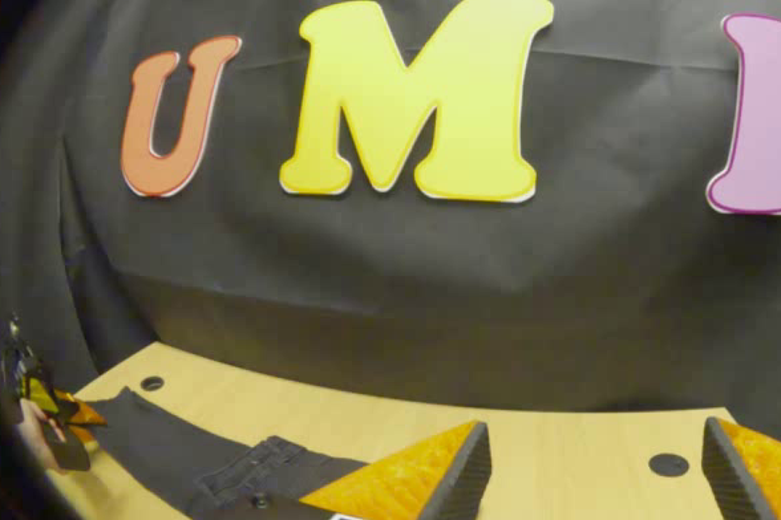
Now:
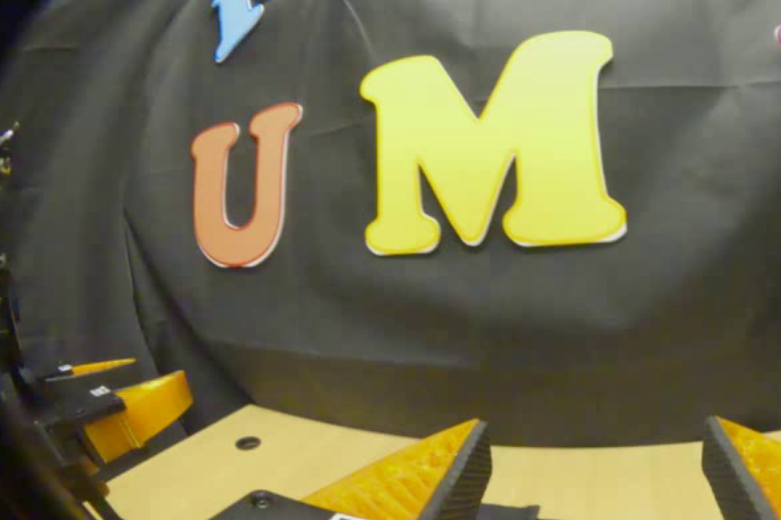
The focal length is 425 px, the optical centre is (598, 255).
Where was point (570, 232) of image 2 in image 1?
[478, 189]
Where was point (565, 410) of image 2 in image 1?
[453, 368]
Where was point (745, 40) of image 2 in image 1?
[691, 24]
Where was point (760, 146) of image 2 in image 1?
[682, 129]
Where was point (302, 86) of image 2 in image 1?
[247, 21]
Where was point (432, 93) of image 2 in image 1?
[367, 37]
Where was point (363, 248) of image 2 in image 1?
[276, 186]
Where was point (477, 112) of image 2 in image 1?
[407, 60]
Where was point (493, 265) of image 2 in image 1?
[399, 215]
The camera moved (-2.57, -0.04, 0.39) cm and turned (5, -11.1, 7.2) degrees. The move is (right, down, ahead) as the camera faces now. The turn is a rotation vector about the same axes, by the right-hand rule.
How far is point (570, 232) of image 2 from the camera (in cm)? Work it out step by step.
In image 1: (478, 189)
Lens distortion: too large to triangulate
Depth by eye ≈ 62.8 cm
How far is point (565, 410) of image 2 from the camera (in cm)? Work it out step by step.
In image 1: (453, 368)
Lens distortion: too large to triangulate
Depth by eye ≈ 68.3 cm
